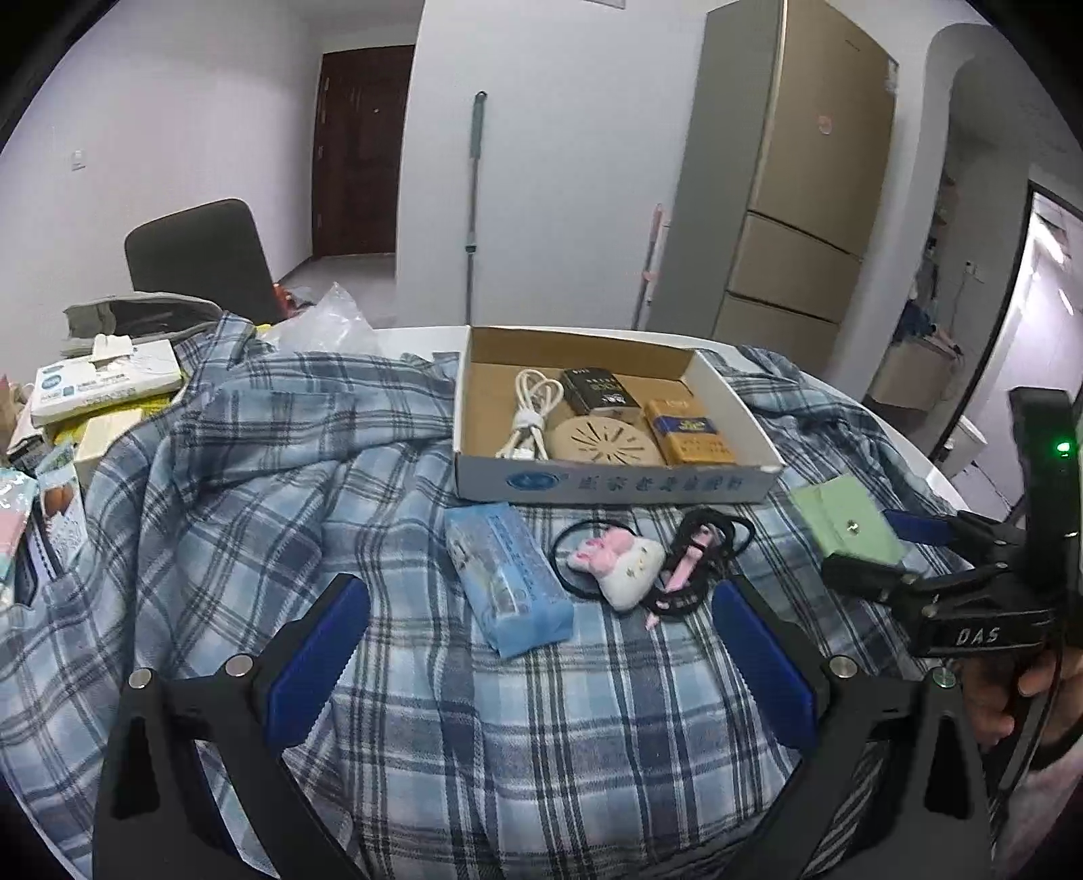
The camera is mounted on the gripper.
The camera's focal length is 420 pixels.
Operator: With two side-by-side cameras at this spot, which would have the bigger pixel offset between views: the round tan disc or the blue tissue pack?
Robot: the blue tissue pack
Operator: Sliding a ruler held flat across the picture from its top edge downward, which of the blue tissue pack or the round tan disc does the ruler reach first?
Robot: the round tan disc
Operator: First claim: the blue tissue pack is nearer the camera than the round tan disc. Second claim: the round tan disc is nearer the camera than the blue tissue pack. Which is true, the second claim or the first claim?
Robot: the first claim
